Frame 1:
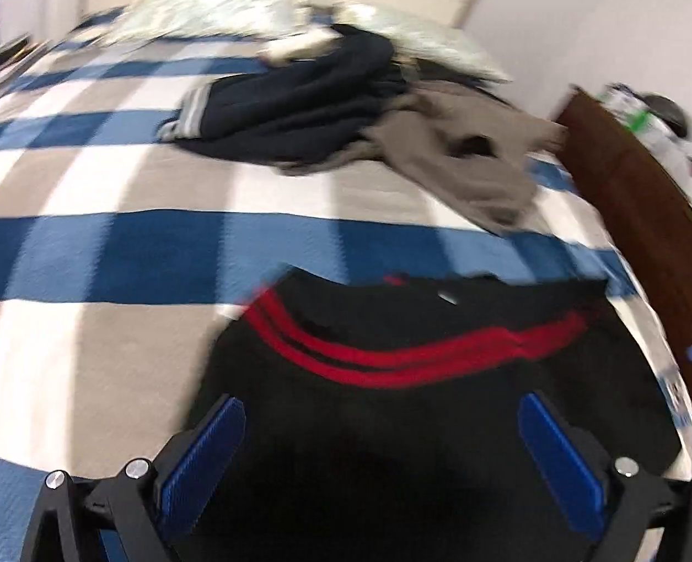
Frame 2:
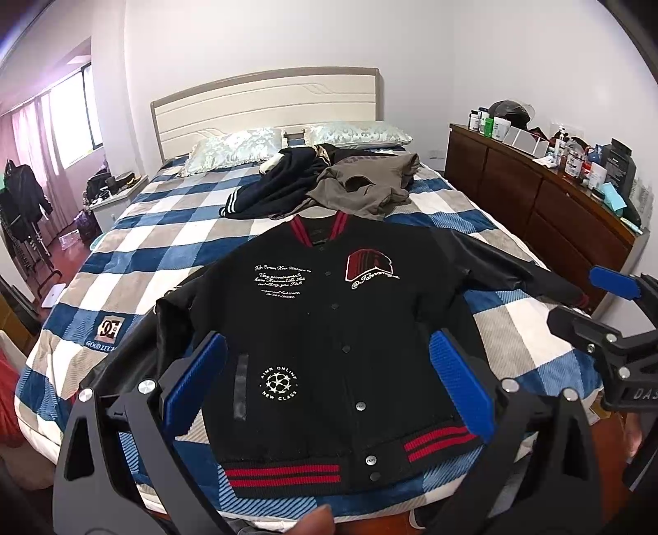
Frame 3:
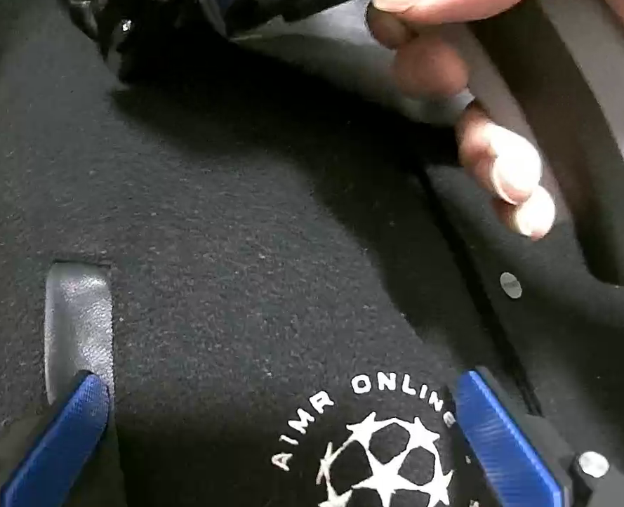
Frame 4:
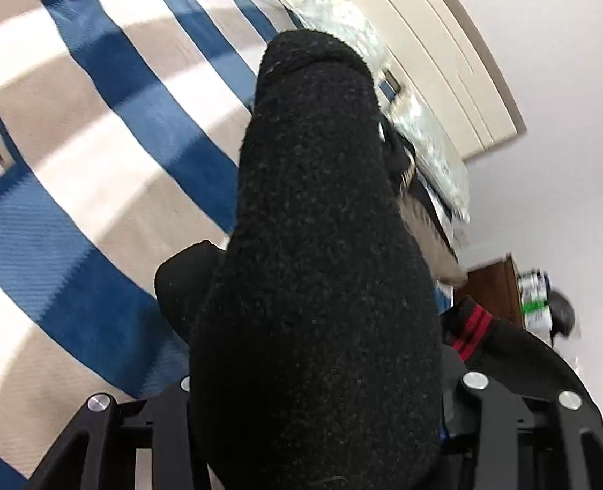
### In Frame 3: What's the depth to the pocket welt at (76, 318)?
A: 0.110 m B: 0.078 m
A: 0.110 m

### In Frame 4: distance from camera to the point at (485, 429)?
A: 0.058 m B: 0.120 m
A: 0.058 m

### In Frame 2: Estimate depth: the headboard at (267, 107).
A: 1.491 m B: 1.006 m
A: 1.491 m

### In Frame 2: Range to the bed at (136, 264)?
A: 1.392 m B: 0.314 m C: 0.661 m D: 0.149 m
C: 0.661 m

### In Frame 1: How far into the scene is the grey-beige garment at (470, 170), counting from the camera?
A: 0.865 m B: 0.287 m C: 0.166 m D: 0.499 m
D: 0.499 m

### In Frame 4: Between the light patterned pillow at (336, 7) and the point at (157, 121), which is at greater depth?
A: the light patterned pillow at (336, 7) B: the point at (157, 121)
A: the light patterned pillow at (336, 7)

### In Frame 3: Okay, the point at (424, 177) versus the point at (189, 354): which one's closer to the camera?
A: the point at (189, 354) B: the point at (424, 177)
A: the point at (189, 354)

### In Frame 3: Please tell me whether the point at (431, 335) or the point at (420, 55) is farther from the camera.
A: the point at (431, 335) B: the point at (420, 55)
A: the point at (431, 335)

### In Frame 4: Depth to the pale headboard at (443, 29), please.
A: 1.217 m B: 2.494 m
A: 1.217 m

